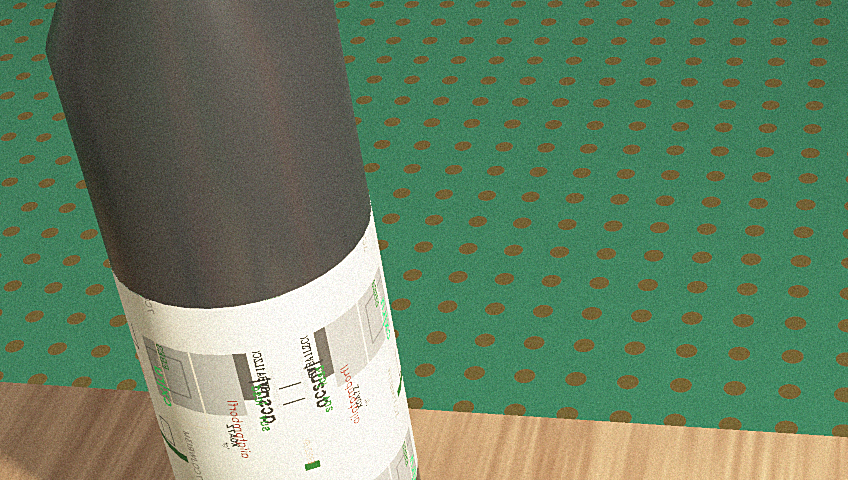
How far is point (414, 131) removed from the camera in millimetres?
2113

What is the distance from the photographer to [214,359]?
20.07 inches

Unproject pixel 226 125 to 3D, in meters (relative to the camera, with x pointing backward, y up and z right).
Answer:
(-0.461, 0.033, -0.056)

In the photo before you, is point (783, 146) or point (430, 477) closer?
point (430, 477)

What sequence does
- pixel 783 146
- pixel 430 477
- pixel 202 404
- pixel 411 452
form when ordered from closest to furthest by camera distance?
pixel 202 404 → pixel 411 452 → pixel 430 477 → pixel 783 146

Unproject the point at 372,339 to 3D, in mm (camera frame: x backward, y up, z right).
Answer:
(-535, -33, -17)

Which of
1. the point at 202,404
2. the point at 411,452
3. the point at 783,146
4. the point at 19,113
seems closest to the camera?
the point at 202,404

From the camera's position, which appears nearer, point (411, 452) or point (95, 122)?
point (95, 122)

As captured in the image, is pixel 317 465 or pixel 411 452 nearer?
pixel 317 465

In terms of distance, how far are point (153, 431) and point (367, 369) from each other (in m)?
0.19

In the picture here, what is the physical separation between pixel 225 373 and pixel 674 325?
1258 millimetres

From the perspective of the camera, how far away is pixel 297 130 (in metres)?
0.47

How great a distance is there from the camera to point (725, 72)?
2.13 meters

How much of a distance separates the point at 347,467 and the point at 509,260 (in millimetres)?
1318

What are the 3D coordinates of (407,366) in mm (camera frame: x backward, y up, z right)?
(-1728, -136, -18)

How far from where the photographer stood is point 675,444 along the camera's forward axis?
25.34 inches

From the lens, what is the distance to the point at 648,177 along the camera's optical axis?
1.96 m

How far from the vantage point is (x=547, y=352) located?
67.59 inches

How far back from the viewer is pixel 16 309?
75.06 inches

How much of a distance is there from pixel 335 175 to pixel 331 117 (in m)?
0.02

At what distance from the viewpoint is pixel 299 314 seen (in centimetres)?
50.5

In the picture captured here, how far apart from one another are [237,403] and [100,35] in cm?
13.2
